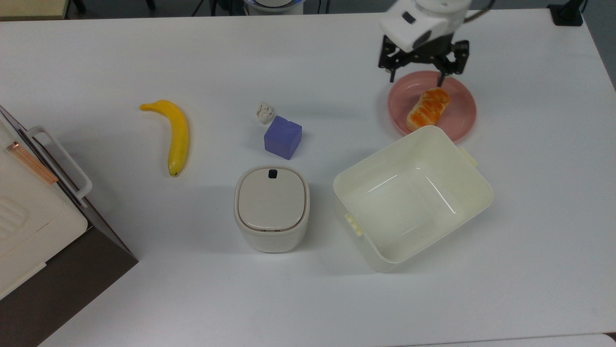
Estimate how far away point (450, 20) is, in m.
0.60
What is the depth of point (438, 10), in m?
0.59
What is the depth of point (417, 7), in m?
0.61
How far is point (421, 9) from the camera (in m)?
0.60
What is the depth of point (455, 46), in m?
0.71
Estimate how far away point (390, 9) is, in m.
0.62
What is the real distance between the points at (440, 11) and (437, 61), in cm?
14.4
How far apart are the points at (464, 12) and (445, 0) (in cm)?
5.0
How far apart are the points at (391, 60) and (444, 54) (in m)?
0.09
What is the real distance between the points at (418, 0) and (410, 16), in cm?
2.3
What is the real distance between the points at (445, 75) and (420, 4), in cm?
19.7
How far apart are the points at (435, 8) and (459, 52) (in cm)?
14.7
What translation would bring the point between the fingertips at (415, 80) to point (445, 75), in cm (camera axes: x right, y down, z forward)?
4.2, 0.1, -4.5
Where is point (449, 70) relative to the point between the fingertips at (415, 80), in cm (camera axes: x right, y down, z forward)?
4.7, -0.6, -5.2
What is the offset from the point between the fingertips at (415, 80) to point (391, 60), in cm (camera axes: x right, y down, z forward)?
-5.2, -2.7, -4.0
